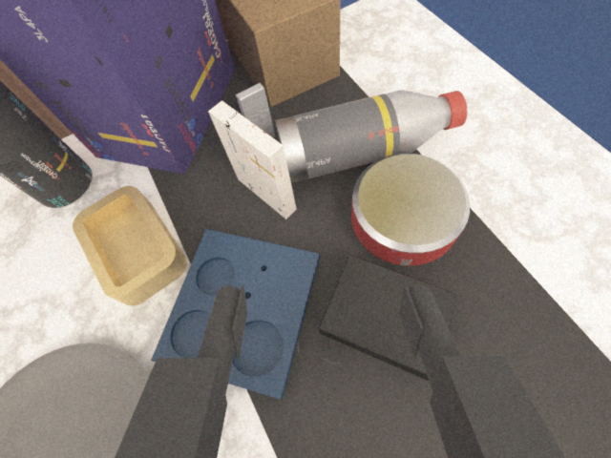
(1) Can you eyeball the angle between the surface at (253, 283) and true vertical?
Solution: ~90 degrees
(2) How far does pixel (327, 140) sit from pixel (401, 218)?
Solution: ~8.2 cm
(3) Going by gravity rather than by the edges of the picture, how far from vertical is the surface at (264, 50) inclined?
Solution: ~0 degrees
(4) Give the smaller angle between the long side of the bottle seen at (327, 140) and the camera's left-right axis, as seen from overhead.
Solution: ~14 degrees
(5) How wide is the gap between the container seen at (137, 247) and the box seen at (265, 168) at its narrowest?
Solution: ~7.5 cm
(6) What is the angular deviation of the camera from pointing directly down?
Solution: ~26 degrees
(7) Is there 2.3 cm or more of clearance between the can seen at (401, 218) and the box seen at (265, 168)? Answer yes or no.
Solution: yes
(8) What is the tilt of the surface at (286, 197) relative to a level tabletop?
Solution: ~90 degrees
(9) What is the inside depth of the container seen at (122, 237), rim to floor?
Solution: ~1.5 cm
